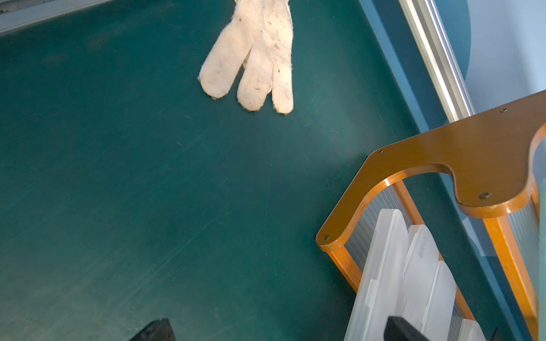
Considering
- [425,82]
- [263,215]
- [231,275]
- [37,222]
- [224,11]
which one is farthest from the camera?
[425,82]

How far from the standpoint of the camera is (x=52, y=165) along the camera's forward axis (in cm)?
15.3

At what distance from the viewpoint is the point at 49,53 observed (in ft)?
0.549

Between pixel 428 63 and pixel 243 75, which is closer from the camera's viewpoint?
pixel 243 75

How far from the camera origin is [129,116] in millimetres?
184

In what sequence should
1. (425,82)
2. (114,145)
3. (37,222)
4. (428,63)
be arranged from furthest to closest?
(425,82), (428,63), (114,145), (37,222)

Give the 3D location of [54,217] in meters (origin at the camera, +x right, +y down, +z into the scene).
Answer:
(-0.144, 0.029, 0.147)

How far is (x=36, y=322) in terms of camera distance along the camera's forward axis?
13.1 cm

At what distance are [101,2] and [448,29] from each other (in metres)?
0.438

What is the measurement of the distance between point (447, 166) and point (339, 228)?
11.5cm

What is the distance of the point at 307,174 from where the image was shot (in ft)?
0.883

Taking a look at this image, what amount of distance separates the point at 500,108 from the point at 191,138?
300 millimetres

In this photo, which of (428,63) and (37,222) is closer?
(37,222)

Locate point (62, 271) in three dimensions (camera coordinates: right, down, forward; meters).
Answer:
(-0.138, 0.062, 0.142)

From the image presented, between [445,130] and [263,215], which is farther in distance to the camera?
[445,130]

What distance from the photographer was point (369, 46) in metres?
0.392

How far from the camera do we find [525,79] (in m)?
0.333

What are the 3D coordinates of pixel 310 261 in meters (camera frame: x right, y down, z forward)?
(0.043, 0.100, 0.248)

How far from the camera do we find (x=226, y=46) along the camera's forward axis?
235mm

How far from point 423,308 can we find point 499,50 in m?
0.367

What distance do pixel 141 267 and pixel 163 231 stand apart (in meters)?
0.029

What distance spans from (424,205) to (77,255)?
1.618 feet

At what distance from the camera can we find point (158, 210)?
0.179m
